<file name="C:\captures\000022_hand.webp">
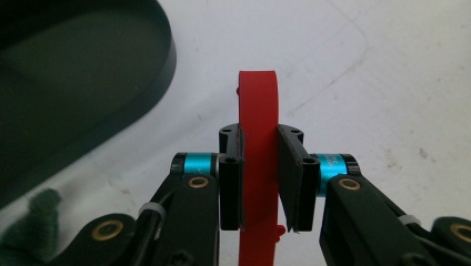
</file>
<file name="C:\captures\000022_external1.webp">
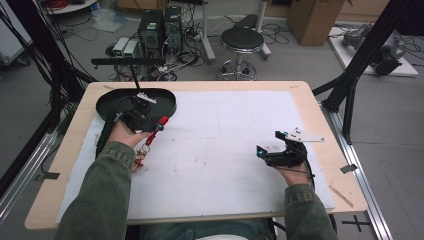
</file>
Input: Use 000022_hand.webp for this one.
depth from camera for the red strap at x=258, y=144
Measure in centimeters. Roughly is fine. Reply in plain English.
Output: Depth: 9 centimeters.
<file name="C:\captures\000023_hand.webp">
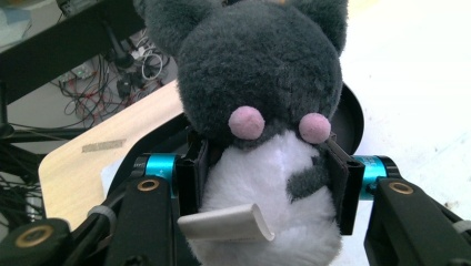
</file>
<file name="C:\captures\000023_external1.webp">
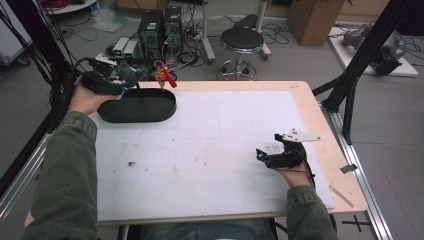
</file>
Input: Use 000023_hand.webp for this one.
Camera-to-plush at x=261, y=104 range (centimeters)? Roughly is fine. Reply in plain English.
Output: Depth: 8 centimeters.
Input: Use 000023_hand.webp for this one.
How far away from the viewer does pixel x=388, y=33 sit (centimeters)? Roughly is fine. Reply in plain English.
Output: 33 centimeters, roughly.
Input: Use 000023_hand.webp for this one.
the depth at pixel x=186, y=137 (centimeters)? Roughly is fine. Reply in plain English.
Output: Its depth is about 30 centimeters.
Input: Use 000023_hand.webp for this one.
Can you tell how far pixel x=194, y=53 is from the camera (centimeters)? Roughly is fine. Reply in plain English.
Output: It's about 8 centimeters away.
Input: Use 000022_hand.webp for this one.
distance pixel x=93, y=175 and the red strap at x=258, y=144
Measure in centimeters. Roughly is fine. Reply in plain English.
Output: Somewhere around 16 centimeters.
